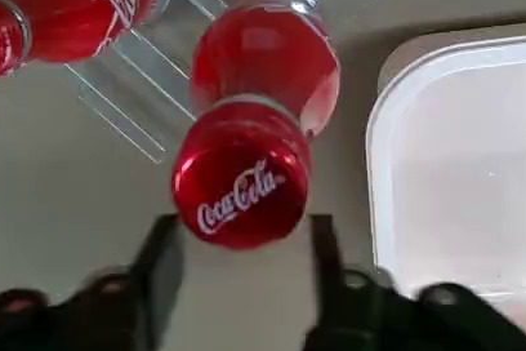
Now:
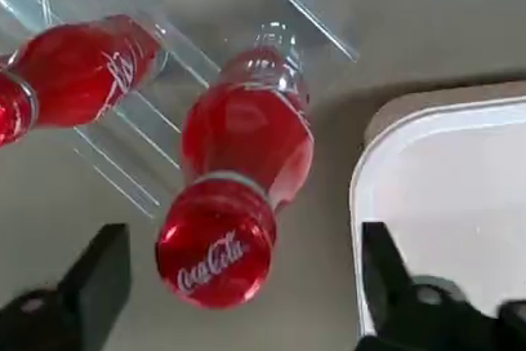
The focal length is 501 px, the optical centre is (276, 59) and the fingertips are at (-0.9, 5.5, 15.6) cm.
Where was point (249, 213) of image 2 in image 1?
[280, 138]
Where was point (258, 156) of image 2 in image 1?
[284, 78]
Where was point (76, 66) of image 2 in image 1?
out of view
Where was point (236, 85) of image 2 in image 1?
[253, 7]
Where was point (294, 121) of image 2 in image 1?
[320, 45]
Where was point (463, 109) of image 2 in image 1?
[486, 46]
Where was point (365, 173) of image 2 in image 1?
[385, 112]
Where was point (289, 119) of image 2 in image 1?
[315, 42]
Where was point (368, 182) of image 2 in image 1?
[387, 121]
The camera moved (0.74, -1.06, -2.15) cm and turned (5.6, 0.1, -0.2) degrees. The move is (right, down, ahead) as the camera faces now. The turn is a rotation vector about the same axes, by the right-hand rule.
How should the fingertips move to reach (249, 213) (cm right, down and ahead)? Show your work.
In image 1: (280, 138)
Lens distortion: small
With the camera's turn undone = (280, 138) rotated by (-5.6, -0.1, 0.2) degrees = (279, 189)
Disparity in x = 279 - 249 = 30 px
Pixels from centre = 279 - 276 = 3 px
Depth = (focal length · move right - pixels from centre · move ahead) / disparity = (501 · 0.74 - 3 · (-2.15)) / 30 = (370.74 - (-6.45)) / 30 = 377.19 / 30 = 12.6 cm
Right of the camera = (x - centre x) · depth / focal length = (249 - 276) · 12.6 / 501 = -0.7 cm
Down from the camera = (y - centre y) · depth / focal length = (213 - 59) · 12.6 / 501 = 3.9 cm
From the fingertips = (right, down, depth) - fingertips = (-0.7, 3.9, 12.6) - (-0.9, 5.5, 15.6) = (0.2, -1.6, -3.0) cm
Would closing now pinch that exact spot? no
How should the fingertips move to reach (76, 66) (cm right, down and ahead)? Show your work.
In image 1: out of view, so can't triangulate
Depth by eye ≈ 23.5 cm
Right of the camera = (x - centre x) · depth / focal length = (76 - 276) · 23.5 / 501 = -9.4 cm
Down from the camera = (y - centre y) · depth / focal length = (66 - 59) · 23.5 / 501 = 0.3 cm
From the fingertips = (right, down, depth) - fingertips = (-9.4, 0.3, 23.5) - (-0.9, 5.5, 15.6) = (-8.5, -5.2, 7.9) cm
Would closing now pinch that exact spot? no
